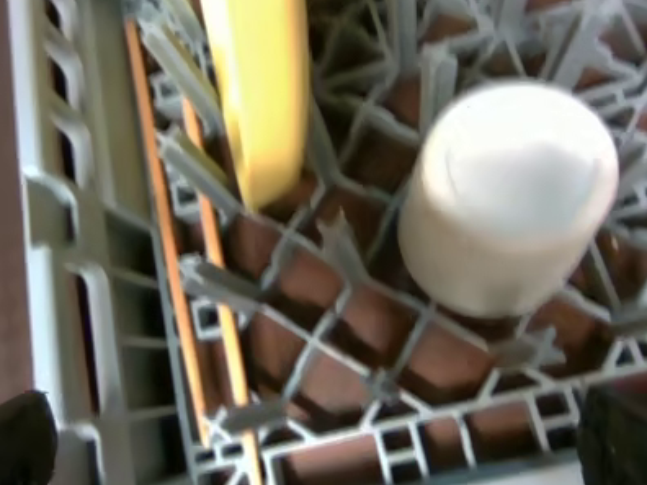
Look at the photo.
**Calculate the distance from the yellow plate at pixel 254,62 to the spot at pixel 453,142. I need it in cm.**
6.7

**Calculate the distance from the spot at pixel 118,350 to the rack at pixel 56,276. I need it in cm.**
4.4

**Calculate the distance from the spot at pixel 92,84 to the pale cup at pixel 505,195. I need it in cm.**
21.2

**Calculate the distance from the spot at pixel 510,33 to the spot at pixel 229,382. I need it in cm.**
22.9

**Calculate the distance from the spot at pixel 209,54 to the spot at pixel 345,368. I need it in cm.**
19.5

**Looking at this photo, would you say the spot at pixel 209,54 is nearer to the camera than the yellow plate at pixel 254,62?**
no

